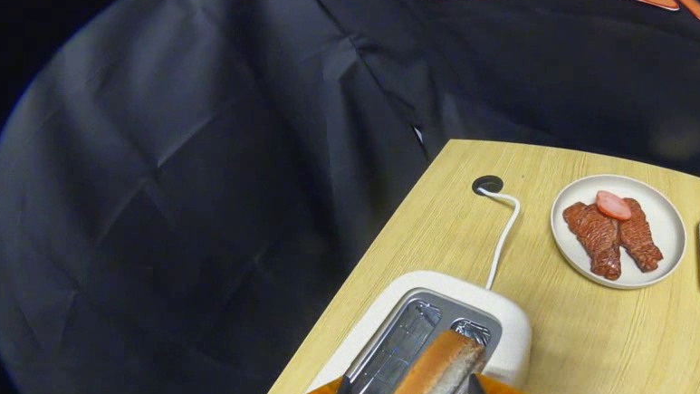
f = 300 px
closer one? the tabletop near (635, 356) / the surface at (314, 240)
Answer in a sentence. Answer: Out of the tabletop near (635, 356) and the surface at (314, 240), closest to the camera is the tabletop near (635, 356).
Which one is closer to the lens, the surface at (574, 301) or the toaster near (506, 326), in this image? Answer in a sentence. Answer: Of the surface at (574, 301) and the toaster near (506, 326), the shallower in depth is the toaster near (506, 326).
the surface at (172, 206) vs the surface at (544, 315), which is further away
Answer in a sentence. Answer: From the camera's viewpoint, the farther of the surface at (172, 206) and the surface at (544, 315) is the surface at (172, 206).
